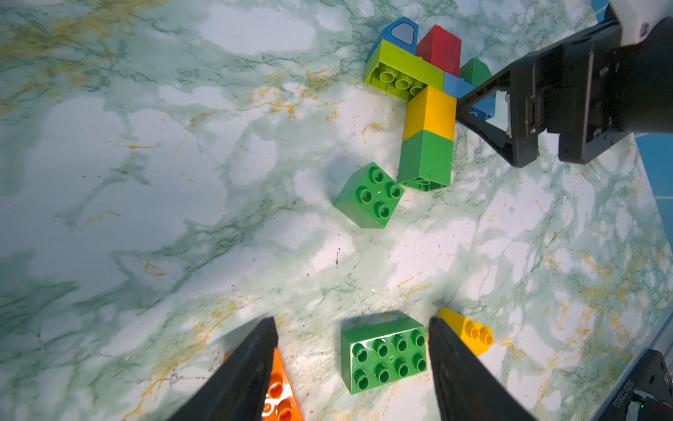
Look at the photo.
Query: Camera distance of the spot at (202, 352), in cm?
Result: 14.8 cm
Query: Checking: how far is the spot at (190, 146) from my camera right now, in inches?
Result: 6.2 in
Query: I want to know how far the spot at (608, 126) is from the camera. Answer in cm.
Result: 14.2 cm
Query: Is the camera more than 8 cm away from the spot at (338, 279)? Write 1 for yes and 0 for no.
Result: 1
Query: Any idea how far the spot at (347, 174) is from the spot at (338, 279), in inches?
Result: 3.1 in
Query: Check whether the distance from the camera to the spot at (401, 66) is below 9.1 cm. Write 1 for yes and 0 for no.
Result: 0
